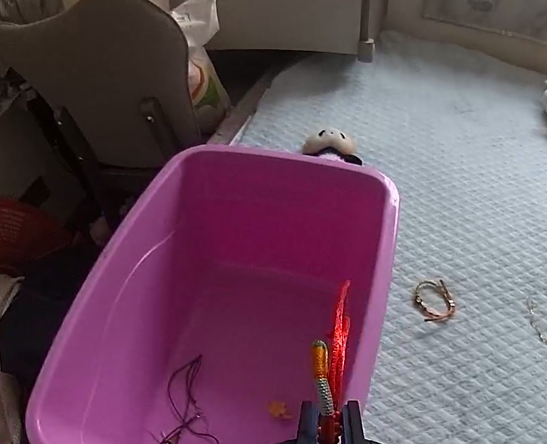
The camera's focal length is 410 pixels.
Next: depth of the point at (7, 322) minus depth of the point at (313, 230). Measure in cm.
=> 16.5
please estimate depth for the purple bin @ (146, 281)
Measure in cm.
=> 41.4
